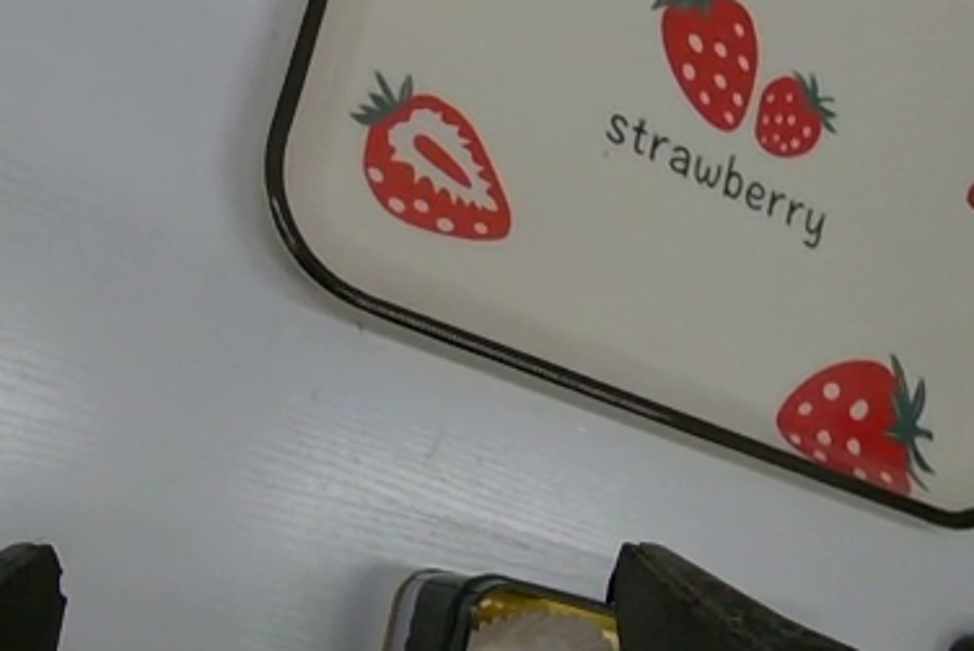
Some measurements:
Operator: If the image were mistakenly rotated 180 degrees, which side of centre would the strawberry tray near <692, 115> land on, right or left?
Robot: left
Operator: Taking x to grow rightward, would the offset dx = x_object - x_centre for the strawberry tray near <692, 115> be negative or positive?
Robot: positive
